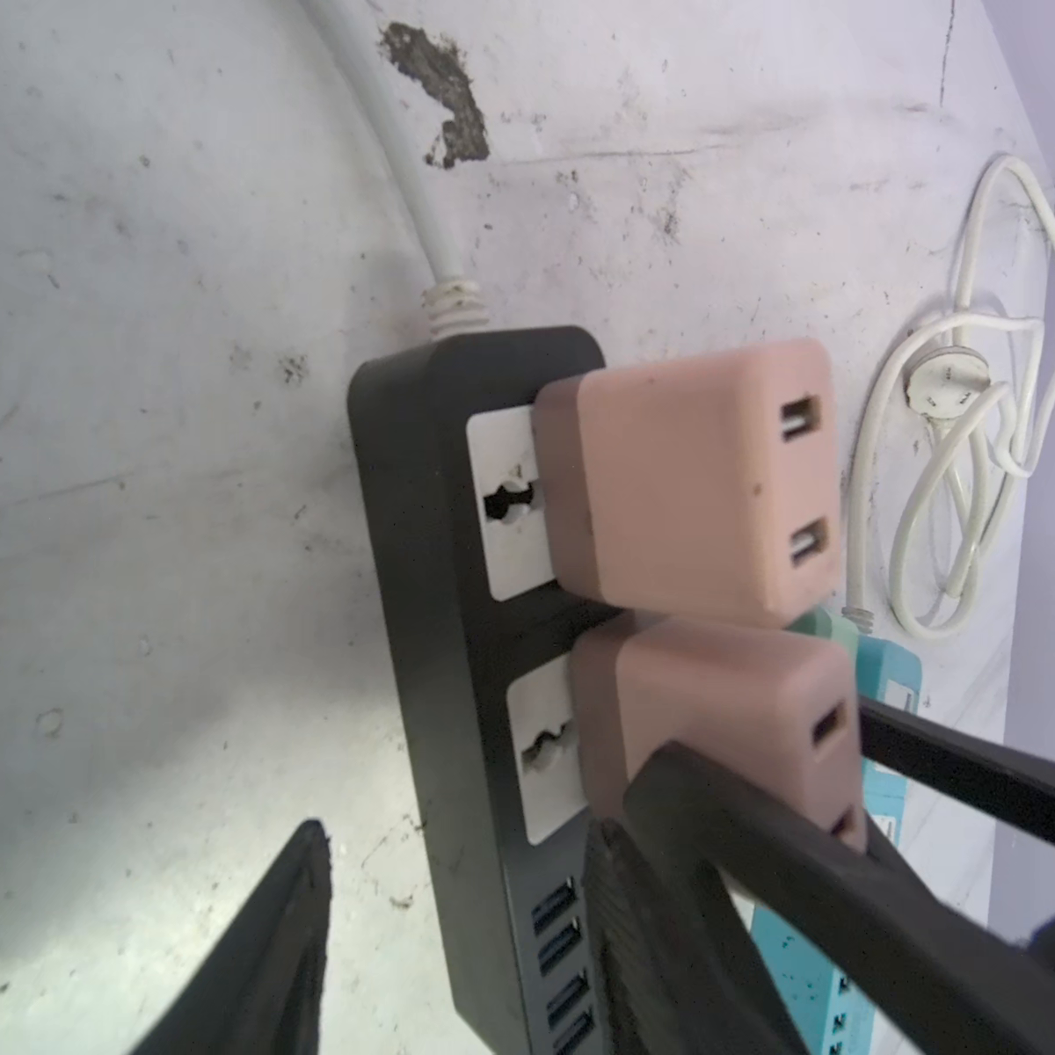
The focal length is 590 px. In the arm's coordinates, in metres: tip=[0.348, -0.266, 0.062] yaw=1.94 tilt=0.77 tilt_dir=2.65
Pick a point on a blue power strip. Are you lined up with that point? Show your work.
Blue power strip: pixel (830, 1008)
Spot straight below the gripper: (340, 769)
Error right in the image ~ 0.179 m
Error up in the image ~ -0.116 m
Image right, in the arm's axes = (cos(yaw), sin(yaw)) = (cos(1.94), sin(1.94)) = (-0.361, 0.933)
Image up, in the arm's axes = (-sin(yaw), cos(yaw)) = (-0.933, -0.361)
Move = error right * image right + error up * image up = 0.179 * (-0.361, 0.933) + (-0.116) * (-0.933, -0.361) = (0.044, 0.209) m
Goal = tip + move = (0.348, -0.266) + (0.044, 0.209) = (0.392, -0.057) m
Length of the move = sqrt(0.044**2 + 0.209**2) = 0.214 m
Lined up (within 0.02 m)? 0.214 >= 0.02, so no
